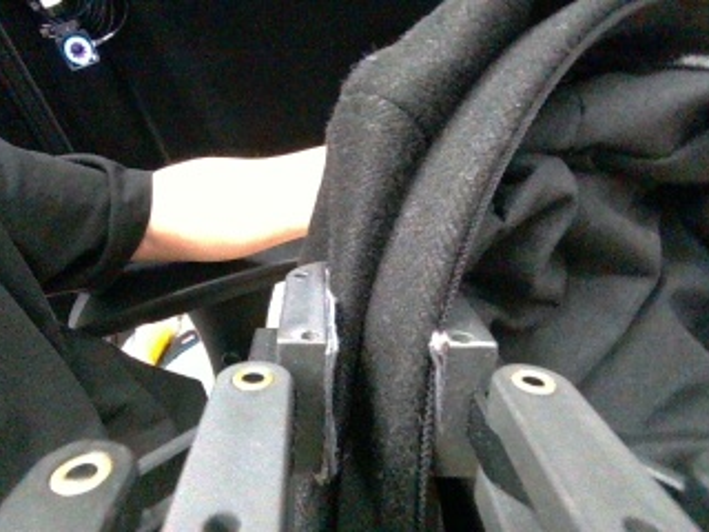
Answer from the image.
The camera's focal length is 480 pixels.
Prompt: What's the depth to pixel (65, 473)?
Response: 51 mm

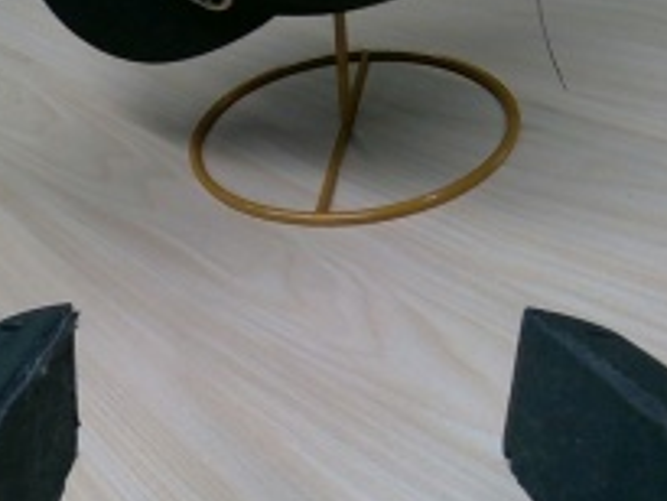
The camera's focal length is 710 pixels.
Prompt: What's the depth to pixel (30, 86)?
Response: 447 mm

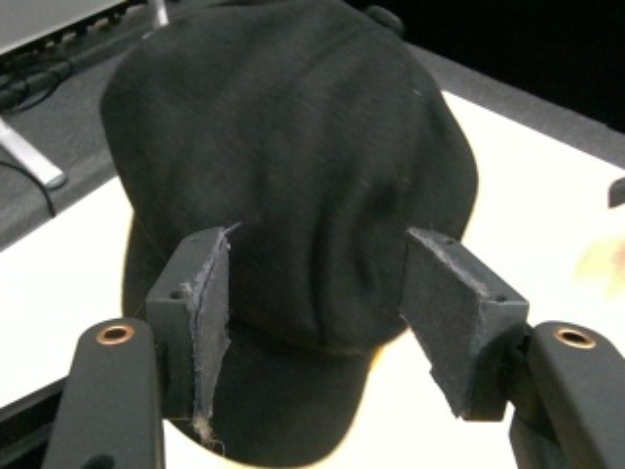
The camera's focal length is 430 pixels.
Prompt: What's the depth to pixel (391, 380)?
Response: 355 mm

